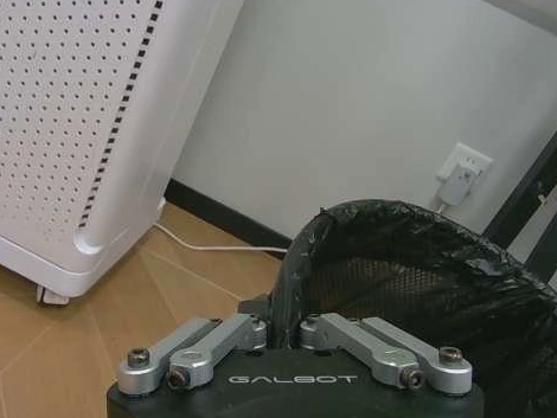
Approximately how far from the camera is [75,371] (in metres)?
0.614

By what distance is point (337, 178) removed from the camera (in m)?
1.068

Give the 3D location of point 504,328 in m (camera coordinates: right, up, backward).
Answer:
(0.133, -0.071, -0.284)

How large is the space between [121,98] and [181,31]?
103mm

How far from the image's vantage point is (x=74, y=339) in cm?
65.8

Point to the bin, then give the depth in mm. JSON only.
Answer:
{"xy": [429, 303], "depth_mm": 291}

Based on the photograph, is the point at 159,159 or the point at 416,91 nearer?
the point at 159,159

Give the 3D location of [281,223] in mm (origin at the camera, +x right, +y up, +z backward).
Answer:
(6, -34, -1123)

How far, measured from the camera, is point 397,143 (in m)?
1.023

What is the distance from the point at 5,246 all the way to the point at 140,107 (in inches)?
11.04

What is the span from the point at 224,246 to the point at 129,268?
0.267 metres

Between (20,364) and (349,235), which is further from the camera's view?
(20,364)

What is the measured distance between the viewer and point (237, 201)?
1.122m

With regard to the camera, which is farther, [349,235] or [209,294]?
[209,294]

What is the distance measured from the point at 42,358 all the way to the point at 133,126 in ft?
1.097

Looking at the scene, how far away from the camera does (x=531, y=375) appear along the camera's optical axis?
275mm

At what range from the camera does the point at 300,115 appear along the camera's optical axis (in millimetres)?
1034

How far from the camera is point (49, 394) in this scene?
22.33 inches
